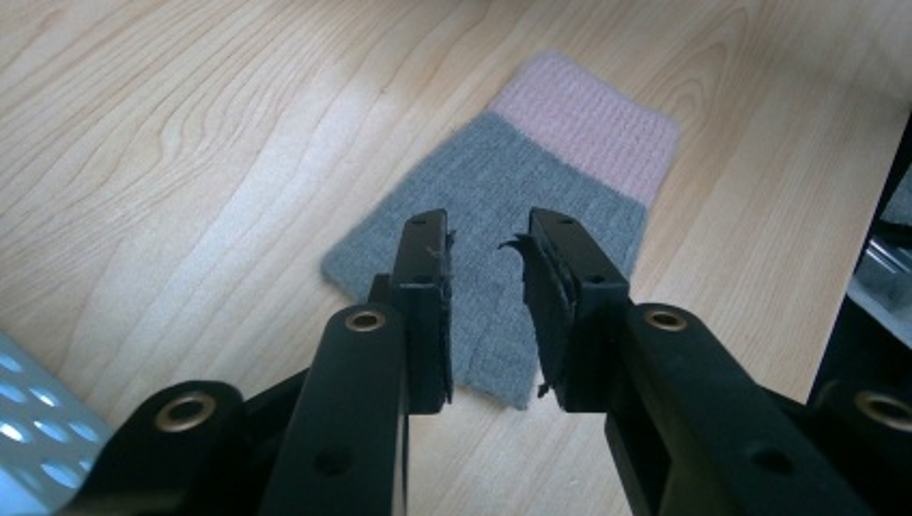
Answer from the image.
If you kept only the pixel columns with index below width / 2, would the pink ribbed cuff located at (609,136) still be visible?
No

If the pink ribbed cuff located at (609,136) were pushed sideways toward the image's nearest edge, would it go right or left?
Right

